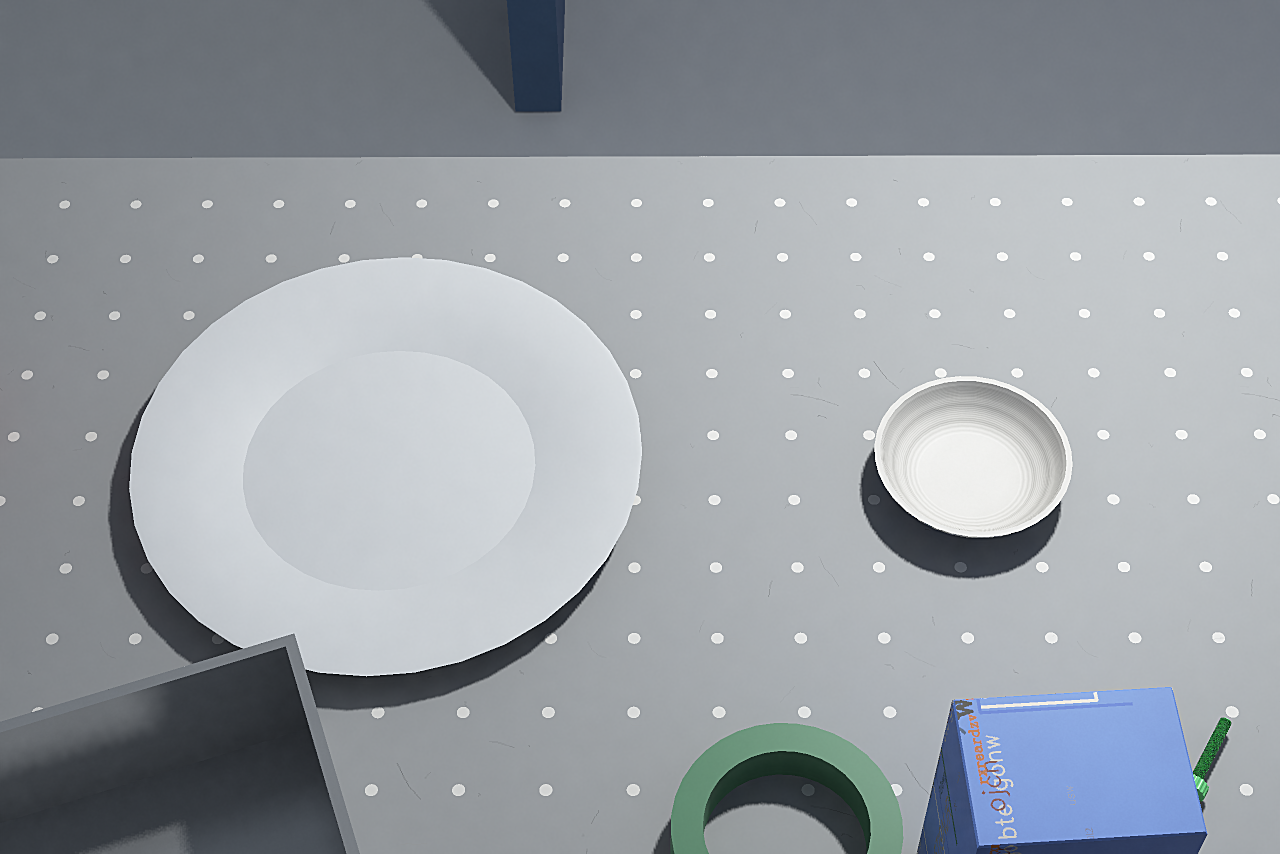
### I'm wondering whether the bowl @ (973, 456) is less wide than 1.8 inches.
No

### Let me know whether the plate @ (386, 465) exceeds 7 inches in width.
Yes

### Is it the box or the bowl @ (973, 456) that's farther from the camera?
bowl

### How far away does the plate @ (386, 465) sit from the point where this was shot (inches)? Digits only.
43.2

